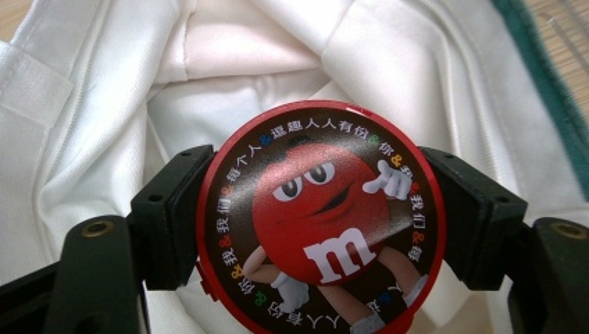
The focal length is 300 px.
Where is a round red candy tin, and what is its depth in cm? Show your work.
Location: (321, 224)
Edges: (196, 217), (443, 217)
Size in the image = 443 - 196 = 247 px
True size ≈ 6.8 cm
Distance from the camera = focal length · true size / size in the image = 300 · 6.8 / 247 = 8.3 cm
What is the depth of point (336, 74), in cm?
17.8
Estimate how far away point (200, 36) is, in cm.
19.1
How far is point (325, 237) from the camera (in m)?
0.081
